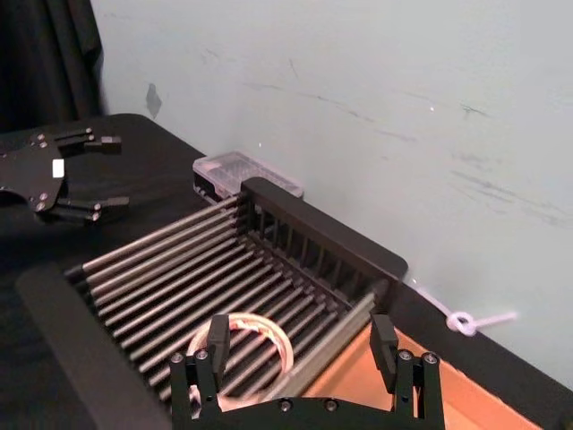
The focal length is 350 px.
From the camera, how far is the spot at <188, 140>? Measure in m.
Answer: 0.709
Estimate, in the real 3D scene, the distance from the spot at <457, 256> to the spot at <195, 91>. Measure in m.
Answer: 0.503
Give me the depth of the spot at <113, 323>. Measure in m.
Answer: 0.338
